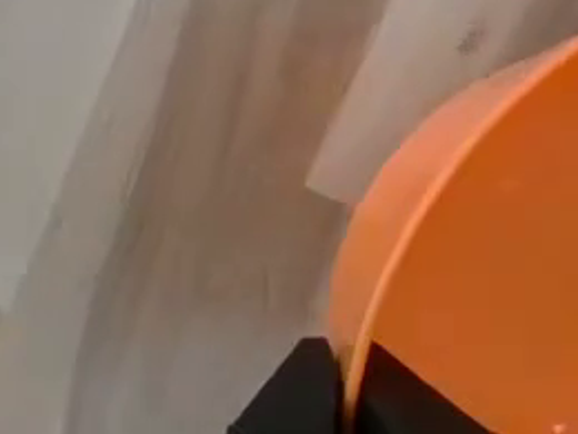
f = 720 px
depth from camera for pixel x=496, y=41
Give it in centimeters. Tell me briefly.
Measured from the camera, pixel x=496, y=41 is 14.5 cm away.

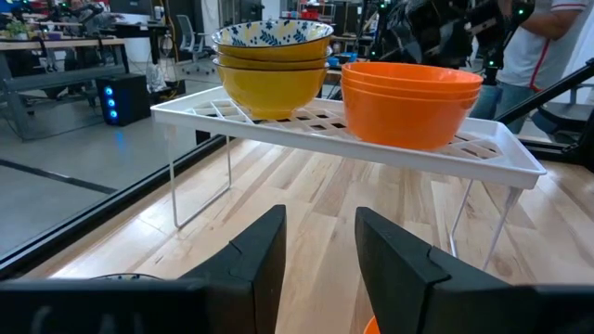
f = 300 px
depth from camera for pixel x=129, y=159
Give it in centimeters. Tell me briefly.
Measured from the camera, pixel x=129, y=159 is 250.6 cm away.

